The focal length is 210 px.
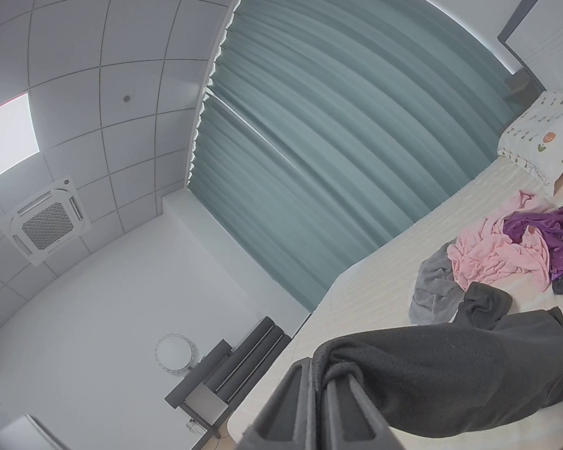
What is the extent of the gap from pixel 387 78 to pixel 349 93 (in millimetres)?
298

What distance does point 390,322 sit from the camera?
569 mm

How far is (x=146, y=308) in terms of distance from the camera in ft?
8.116

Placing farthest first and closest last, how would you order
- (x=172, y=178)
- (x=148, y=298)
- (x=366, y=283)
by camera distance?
(x=172, y=178)
(x=148, y=298)
(x=366, y=283)

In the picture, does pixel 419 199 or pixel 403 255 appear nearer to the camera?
pixel 403 255

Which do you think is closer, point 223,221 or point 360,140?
point 360,140

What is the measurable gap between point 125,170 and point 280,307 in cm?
267.1

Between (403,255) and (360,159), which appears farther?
(360,159)

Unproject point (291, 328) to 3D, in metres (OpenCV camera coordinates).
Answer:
(0.112, 1.448, 2.713)

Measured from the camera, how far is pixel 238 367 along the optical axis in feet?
7.149

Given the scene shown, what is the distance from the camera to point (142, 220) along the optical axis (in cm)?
307.8

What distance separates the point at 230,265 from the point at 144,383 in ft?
6.348

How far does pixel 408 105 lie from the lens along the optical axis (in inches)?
46.96

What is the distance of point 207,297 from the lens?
9.347 ft

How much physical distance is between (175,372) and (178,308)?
84.4cm

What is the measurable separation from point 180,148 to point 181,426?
11.618ft

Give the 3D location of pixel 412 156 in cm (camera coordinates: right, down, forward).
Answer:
(93.1, -52.6, 132.6)

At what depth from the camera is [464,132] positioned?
1.030 metres

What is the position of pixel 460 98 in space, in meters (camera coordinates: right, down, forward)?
(1.107, -0.879, 0.960)

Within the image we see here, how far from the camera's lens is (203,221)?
3149 millimetres

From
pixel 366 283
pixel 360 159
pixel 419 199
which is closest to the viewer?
pixel 366 283

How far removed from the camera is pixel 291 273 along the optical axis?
2.811 metres

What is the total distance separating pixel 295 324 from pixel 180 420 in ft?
6.648
